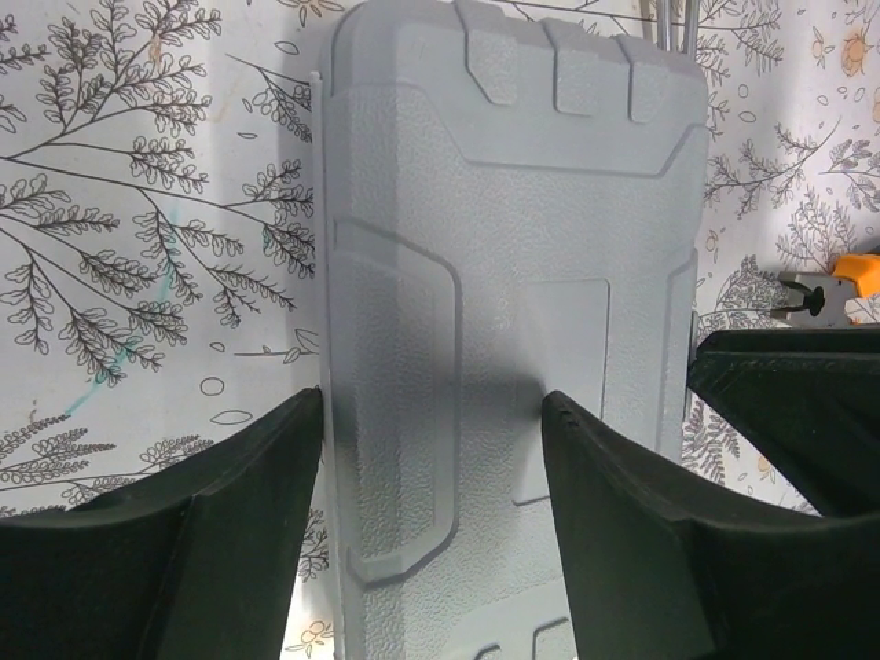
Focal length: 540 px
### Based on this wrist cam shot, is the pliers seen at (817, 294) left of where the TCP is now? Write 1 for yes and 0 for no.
0

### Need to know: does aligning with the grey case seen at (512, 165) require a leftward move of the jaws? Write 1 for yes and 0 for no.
0

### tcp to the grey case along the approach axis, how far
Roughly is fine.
Around 4 cm

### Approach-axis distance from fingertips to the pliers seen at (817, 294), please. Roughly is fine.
Around 10 cm

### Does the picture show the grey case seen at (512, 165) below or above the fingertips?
Above

